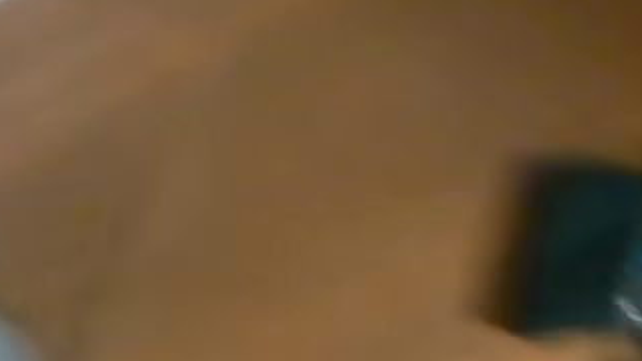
1. I want to know how far the surface at (75, 130) is from the camera.
~18.7 inches.
2. Distance of the surface at (576, 329) from the lens?
~14.5 inches.
3. Depth reading at the surface at (602, 259)?
~14.7 inches.
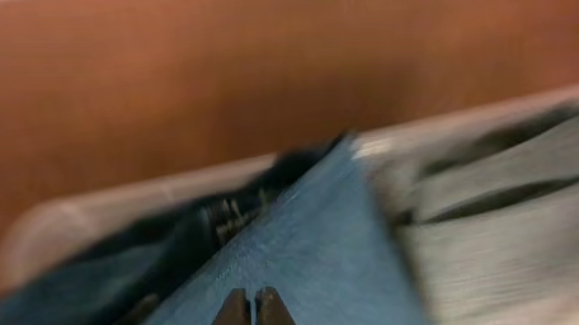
4. I want to know how far the surface at (50, 217) is from the camera.
~12.7 inches.
5. Distance of the surface at (412, 273) from the lens?
~10.3 inches.
6. Depth reading at the surface at (0, 118)?
~13.2 inches.
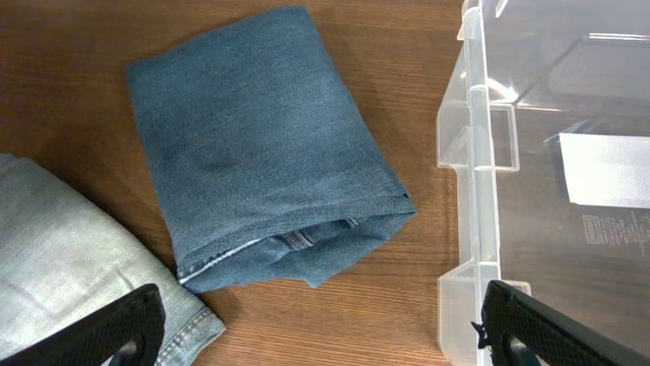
7. I want to know how far the surface at (252, 198) is from the camera.
~10.0 inches.
8. Distance of the surface at (352, 291) from the lens?
~11.4 inches.
9. Depth reading at the surface at (592, 249)?
~11.4 inches.
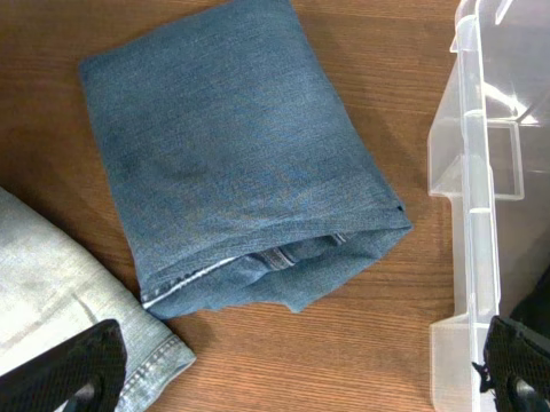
10. I want to know how far the surface at (110, 68) is from the camera.
~12.2 inches.
11. Distance of the surface at (94, 204) from the lens?
~13.4 inches.
12. Depth reading at the surface at (39, 104)?
~15.0 inches.
